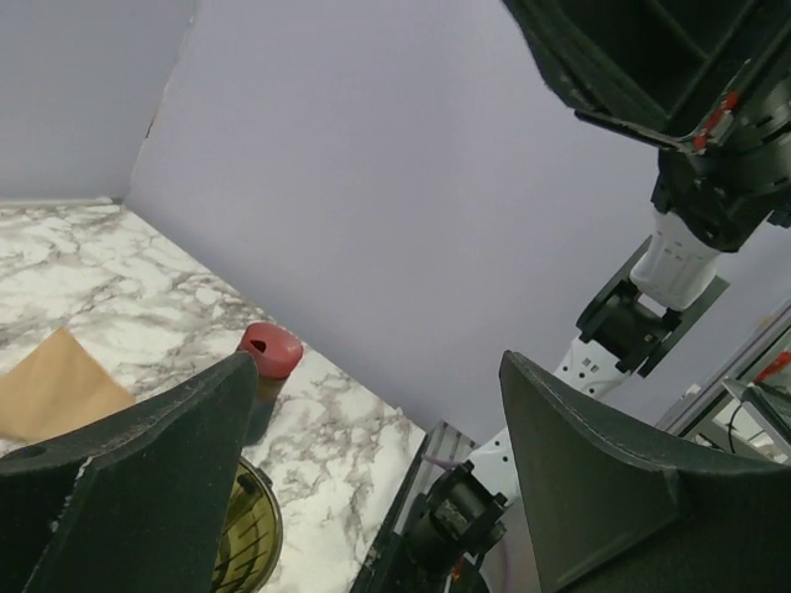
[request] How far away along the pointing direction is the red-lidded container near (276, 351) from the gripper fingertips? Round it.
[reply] 23 cm
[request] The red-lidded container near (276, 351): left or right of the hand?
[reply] left
